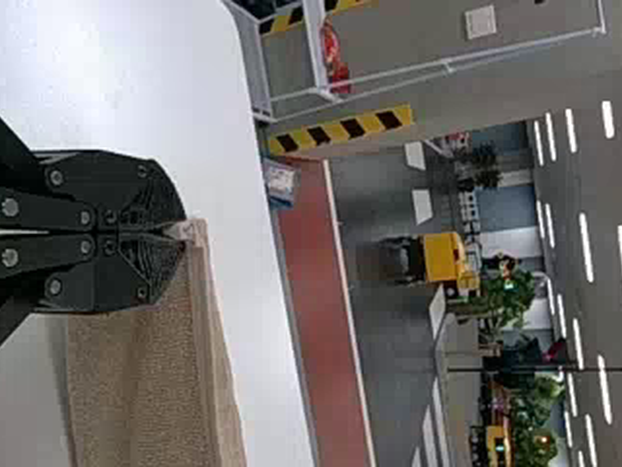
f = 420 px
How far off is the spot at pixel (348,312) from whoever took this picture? 3.21 m
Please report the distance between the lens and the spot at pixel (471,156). 13.01 m
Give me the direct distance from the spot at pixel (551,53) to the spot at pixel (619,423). 7.41 m
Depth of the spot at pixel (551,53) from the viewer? 1.73 m
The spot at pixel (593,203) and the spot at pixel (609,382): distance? 3.10 m
